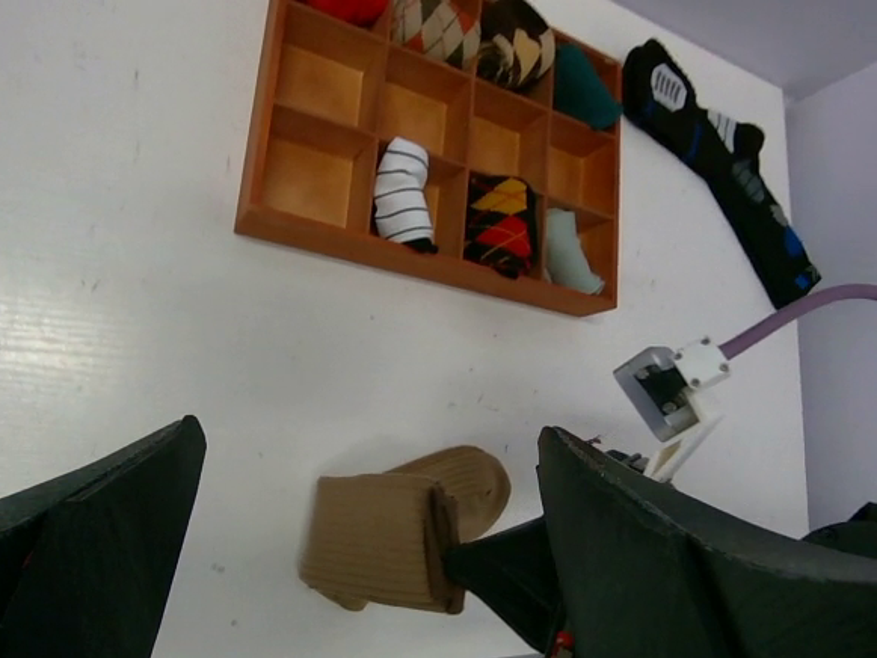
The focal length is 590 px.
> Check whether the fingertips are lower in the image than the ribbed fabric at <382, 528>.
No
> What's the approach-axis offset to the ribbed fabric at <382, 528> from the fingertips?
About 7.8 centimetres
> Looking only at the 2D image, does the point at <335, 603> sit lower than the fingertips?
Yes
